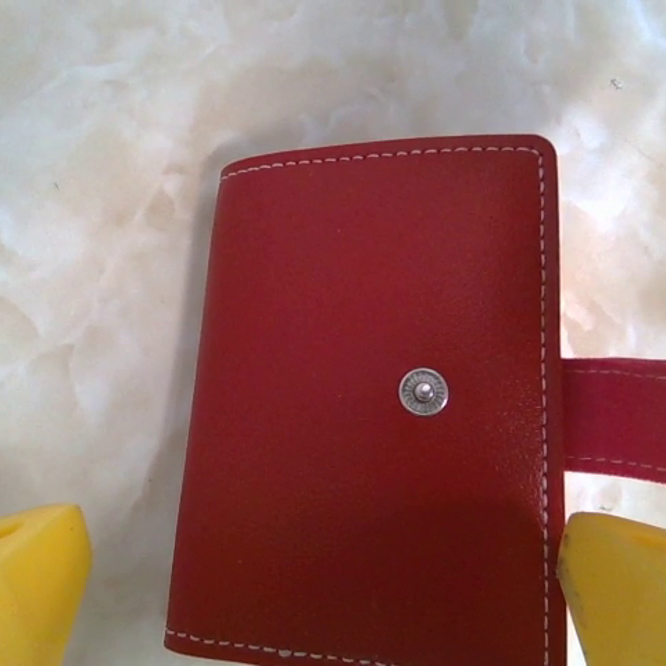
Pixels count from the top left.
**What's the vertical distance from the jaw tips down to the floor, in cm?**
3.6

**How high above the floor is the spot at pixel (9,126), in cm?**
0.0

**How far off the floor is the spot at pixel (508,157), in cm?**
4.8

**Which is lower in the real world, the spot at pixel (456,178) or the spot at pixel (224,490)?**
spot at pixel (224,490)

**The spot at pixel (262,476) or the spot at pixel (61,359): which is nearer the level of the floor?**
spot at pixel (61,359)

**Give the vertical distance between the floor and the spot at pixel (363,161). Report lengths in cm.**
3.3

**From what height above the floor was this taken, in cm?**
12.9

